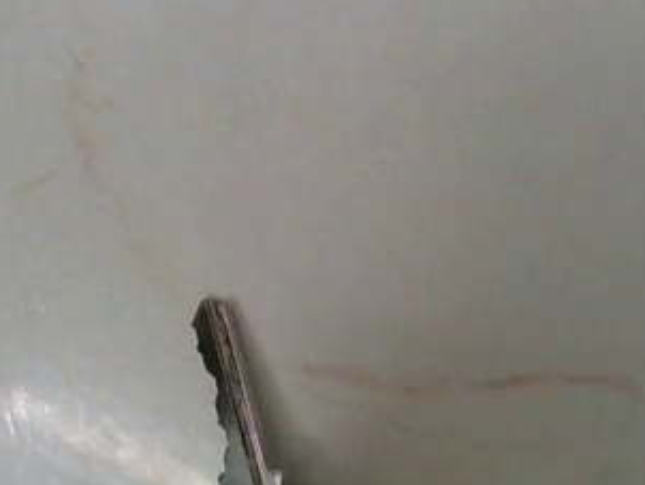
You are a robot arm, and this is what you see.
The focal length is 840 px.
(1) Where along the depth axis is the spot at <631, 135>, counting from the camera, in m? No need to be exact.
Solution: 0.09 m.
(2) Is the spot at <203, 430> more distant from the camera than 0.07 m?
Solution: Yes.
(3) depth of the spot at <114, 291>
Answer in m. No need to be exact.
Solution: 0.10 m.
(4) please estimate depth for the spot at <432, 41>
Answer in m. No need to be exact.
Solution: 0.09 m.
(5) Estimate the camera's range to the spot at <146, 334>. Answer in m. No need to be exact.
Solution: 0.10 m.
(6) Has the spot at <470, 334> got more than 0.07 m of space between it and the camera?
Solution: Yes.
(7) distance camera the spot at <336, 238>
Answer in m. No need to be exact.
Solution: 0.10 m.
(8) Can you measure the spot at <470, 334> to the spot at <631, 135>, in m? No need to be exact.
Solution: 0.03 m.
